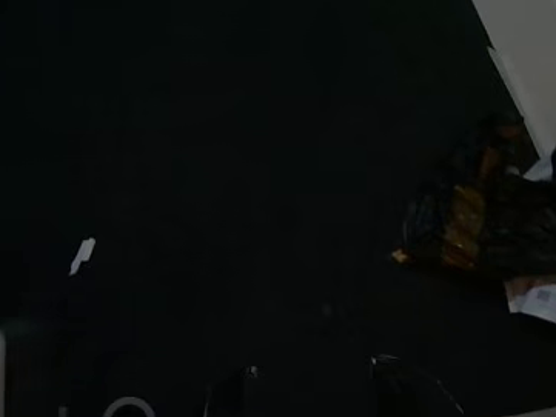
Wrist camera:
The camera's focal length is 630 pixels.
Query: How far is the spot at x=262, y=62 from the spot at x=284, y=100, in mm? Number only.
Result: 84
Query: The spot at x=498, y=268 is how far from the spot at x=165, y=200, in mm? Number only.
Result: 445
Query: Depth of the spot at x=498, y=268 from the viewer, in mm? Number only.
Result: 766
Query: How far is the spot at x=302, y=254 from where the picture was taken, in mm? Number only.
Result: 814
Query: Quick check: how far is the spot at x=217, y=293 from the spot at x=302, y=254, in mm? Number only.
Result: 121
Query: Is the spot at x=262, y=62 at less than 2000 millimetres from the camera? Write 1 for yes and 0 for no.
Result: 1
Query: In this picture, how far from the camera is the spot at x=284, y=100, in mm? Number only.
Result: 944
